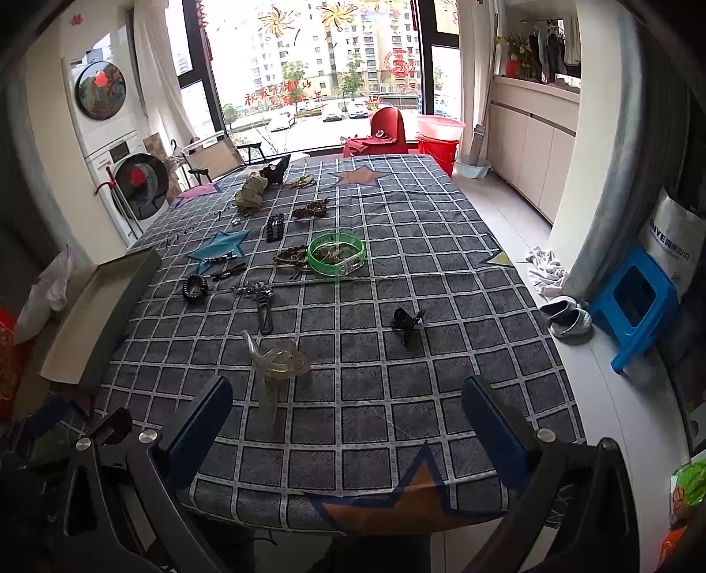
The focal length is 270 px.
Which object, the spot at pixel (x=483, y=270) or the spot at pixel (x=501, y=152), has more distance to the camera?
the spot at pixel (x=501, y=152)

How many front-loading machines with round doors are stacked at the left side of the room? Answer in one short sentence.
There are two machines stacked there.

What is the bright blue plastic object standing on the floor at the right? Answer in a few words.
A plastic stool

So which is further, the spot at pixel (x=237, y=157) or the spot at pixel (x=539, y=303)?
the spot at pixel (x=237, y=157)

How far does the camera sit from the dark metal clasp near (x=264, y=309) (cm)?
31.0 centimetres

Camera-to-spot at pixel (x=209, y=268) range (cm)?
38.7 centimetres

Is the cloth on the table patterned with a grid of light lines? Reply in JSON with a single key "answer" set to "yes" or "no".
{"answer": "yes"}

